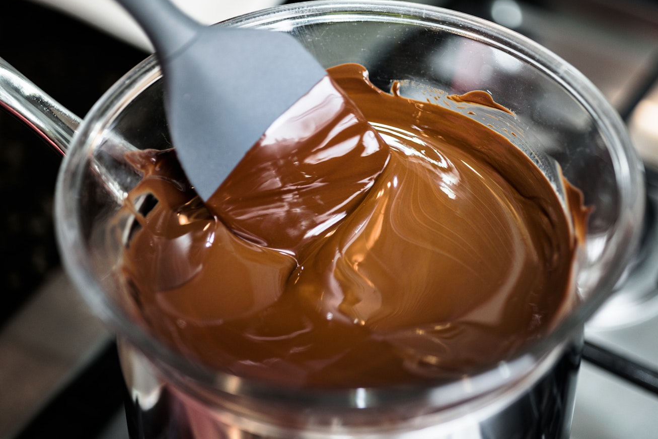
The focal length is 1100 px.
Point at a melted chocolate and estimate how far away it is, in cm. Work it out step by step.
Pixel: (358, 253)
Edge pixels: (126, 278), (583, 221)
Apparent size = sqrt((583 - 126)^2 + (278 - 221)^2) = 461 px
Physical size ≈ 14.0 cm
Distance from the camera = focal length * physical size / apparent size = 1100 * 14.0 / 461 = 33.4 cm
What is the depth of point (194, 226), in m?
0.341
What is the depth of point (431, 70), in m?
0.373
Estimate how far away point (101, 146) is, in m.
0.326
